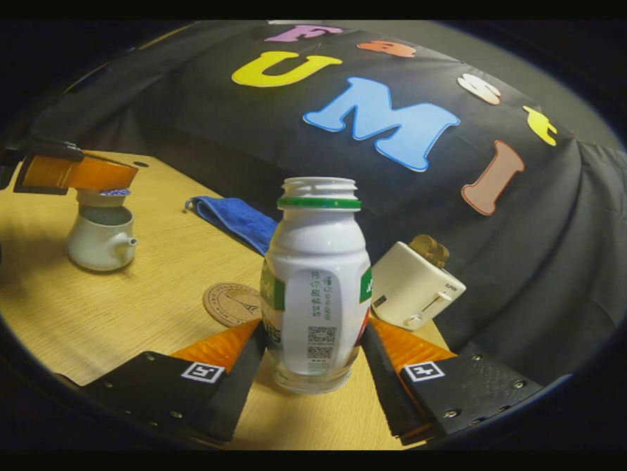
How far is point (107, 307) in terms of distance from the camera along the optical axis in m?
0.124

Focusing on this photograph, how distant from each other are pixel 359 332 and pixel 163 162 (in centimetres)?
88.0

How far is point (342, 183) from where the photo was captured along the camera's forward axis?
103mm

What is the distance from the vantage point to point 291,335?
0.104m

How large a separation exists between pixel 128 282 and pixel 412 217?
585 millimetres

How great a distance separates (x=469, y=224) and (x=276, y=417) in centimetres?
62.4

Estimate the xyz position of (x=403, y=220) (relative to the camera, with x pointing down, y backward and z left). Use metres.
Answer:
(-0.048, -0.556, -0.228)

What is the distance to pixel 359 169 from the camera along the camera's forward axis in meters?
0.557

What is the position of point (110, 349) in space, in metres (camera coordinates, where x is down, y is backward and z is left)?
(0.087, -0.094, 0.143)

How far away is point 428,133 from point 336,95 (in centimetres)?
26.7

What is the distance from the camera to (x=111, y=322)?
116 millimetres

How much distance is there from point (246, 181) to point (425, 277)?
543 millimetres

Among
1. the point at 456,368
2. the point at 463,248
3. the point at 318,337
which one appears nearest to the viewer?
the point at 456,368

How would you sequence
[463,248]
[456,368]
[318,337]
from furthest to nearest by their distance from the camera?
[463,248]
[318,337]
[456,368]

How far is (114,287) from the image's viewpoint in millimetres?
149

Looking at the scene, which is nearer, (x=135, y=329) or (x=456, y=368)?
(x=456, y=368)

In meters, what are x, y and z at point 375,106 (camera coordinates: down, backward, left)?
(-0.393, -0.515, -0.173)

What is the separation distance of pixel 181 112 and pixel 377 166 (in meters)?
0.707

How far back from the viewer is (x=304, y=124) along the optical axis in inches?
22.28

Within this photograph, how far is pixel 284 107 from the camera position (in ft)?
1.871

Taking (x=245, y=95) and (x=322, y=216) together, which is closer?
(x=322, y=216)

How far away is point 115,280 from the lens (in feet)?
0.514

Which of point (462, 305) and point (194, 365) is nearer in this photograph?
point (194, 365)
